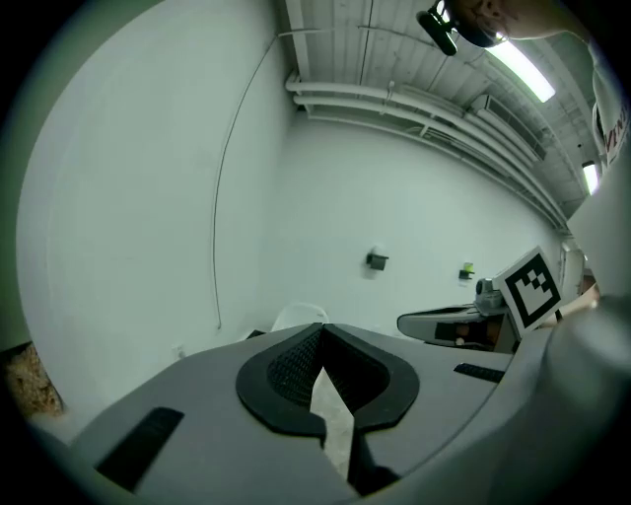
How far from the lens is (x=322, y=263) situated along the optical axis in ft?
4.58

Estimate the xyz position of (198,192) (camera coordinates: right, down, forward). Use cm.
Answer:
(-56.0, -27.0, 56.2)

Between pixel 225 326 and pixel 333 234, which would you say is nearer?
pixel 225 326

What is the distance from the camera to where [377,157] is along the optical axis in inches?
52.20

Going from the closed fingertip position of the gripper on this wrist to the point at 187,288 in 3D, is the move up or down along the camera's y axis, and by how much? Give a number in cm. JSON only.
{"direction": "down", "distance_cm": 13.0}

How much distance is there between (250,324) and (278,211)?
3.833 feet

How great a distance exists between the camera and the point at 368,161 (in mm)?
1333

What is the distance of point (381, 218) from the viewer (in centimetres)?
134.7

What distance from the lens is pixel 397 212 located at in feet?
4.38

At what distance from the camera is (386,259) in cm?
126.8

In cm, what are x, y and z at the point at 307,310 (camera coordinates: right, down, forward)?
(-9.0, 46.1, 110.6)

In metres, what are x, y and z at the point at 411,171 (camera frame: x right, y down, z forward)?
(0.968, -0.830, 1.307)

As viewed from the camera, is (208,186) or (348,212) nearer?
(208,186)

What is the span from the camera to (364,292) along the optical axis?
54.15 inches

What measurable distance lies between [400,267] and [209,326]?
161.7 centimetres

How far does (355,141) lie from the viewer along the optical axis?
1.33 meters

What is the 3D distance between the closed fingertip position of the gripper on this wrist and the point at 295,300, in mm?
1400

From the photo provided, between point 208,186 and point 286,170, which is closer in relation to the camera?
point 208,186

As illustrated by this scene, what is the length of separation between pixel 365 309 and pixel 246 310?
1119 mm

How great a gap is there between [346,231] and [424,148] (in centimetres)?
135.3

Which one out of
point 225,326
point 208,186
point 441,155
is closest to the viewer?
point 208,186

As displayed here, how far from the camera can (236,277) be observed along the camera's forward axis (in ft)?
3.33

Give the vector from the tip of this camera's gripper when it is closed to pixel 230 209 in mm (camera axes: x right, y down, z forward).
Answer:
(-557, -308, 723)

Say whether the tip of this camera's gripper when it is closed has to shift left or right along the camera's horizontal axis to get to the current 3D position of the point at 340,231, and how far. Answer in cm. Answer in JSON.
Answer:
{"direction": "right", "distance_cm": 19.6}

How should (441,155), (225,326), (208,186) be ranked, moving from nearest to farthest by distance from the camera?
(208,186) → (225,326) → (441,155)

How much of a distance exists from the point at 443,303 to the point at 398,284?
638 mm

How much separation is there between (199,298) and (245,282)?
495 mm
